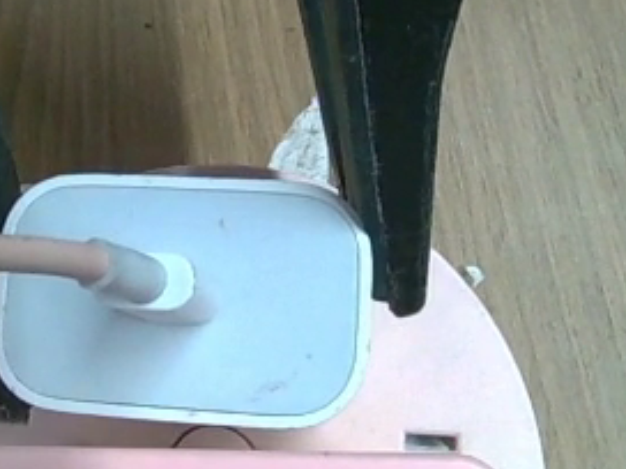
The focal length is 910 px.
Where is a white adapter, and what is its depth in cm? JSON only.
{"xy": [265, 256], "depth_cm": 10.0}
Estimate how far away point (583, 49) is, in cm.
18.5
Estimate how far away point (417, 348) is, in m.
0.14
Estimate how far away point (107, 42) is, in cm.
19.5
